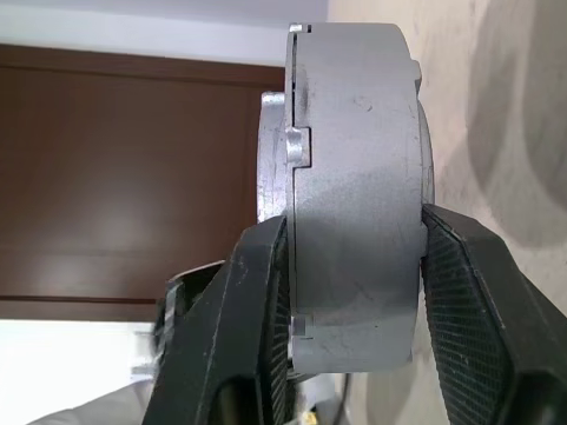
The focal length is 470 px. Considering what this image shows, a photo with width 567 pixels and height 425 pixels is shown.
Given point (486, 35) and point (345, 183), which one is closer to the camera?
point (345, 183)

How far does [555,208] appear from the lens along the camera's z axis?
139 mm

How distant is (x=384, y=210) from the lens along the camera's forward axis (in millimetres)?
89

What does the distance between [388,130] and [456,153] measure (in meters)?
0.139

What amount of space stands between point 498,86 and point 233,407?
0.162m

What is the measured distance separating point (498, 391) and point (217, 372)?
0.122 feet

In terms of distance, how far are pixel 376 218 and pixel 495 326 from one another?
33 millimetres

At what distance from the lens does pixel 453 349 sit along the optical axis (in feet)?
0.255

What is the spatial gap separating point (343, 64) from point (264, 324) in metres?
0.060

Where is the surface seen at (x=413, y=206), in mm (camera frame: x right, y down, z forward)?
(25, -1, 89)

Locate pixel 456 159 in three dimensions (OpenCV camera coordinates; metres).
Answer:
(0.082, -0.025, 0.215)

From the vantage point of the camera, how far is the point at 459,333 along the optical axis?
2.93 inches

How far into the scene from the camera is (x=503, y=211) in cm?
17.1

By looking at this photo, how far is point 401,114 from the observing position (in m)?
0.092

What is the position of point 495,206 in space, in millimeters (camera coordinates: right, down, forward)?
(83, -2, 177)

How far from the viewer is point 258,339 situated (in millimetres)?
64

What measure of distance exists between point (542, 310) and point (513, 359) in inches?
0.41

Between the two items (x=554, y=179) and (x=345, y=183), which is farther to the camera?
(x=554, y=179)

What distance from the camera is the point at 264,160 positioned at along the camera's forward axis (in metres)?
0.108

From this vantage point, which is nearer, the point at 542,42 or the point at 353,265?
the point at 353,265

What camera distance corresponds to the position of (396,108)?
0.303ft
